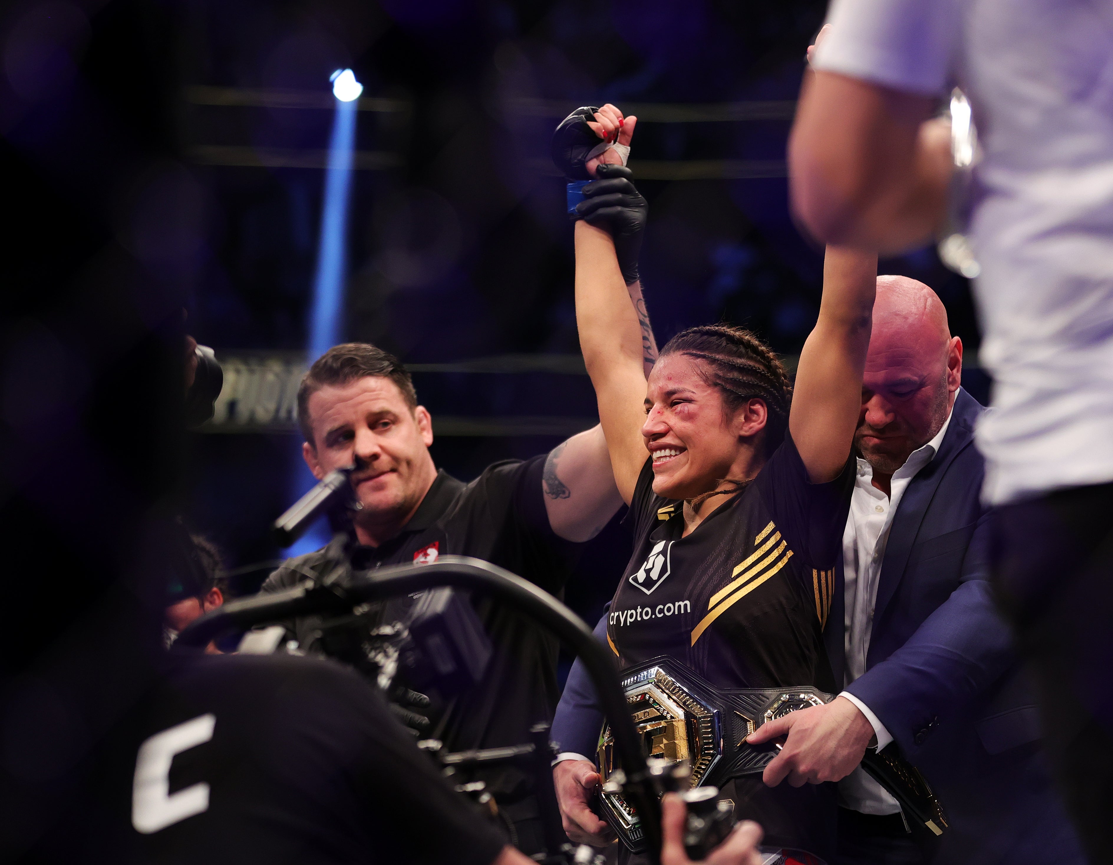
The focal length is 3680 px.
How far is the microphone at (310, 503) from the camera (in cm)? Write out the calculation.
Edges: (272, 532), (351, 484)
Real size across the view ≈ 7.6 cm
Size in pixels = √((351 - 272)² + (532 - 484)²) = 92 px
Distance = focal length × real size / size in pixels = 3680 × 7.6 / 92 = 304.0 cm
